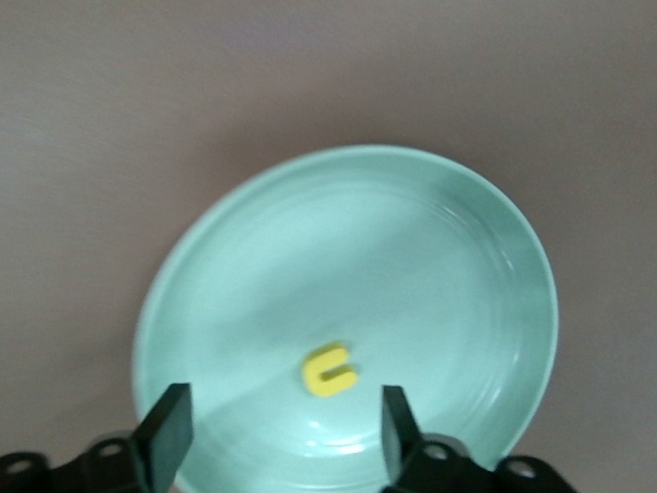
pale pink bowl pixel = No pale pink bowl in view.
